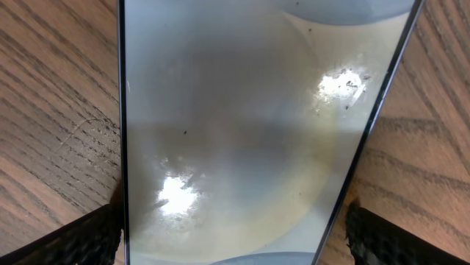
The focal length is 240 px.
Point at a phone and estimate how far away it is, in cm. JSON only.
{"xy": [255, 76], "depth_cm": 7.2}
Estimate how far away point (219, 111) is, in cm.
7.6
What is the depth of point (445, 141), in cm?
8.4
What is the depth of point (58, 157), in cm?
8.9
